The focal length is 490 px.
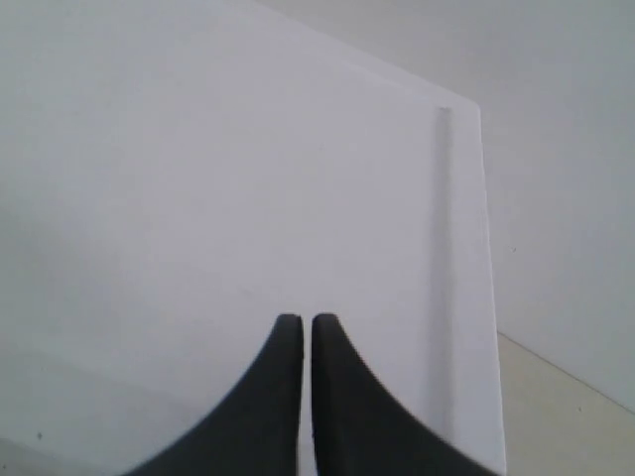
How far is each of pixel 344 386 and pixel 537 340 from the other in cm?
48.7

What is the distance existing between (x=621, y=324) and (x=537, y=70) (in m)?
0.266

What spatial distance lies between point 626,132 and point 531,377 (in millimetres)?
271

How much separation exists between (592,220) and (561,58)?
14.4 cm

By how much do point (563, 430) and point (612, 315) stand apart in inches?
4.77

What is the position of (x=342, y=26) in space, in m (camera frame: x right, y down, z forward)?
(0.020, -0.144, 0.369)

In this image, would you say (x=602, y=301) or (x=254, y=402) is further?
(x=602, y=301)

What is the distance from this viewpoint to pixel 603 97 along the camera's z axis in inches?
13.29

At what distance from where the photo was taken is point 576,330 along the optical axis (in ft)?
1.580

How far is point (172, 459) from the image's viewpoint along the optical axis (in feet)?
0.204

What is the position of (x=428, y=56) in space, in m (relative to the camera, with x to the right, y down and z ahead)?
(0.082, -0.119, 0.361)

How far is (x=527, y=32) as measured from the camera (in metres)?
0.328

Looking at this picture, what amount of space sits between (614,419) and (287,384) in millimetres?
553

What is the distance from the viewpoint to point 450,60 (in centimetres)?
35.7

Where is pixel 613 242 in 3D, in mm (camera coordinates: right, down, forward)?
(246, 20, 408)

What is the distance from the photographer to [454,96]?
1.227ft

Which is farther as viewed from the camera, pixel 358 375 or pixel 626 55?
pixel 626 55

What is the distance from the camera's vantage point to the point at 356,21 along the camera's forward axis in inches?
14.27

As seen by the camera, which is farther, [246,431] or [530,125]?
[530,125]

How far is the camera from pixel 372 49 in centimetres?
37.1

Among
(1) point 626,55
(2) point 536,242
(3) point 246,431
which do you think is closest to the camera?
(3) point 246,431

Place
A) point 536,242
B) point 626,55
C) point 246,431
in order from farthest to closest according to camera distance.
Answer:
point 536,242, point 626,55, point 246,431

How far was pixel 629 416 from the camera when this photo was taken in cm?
51.6
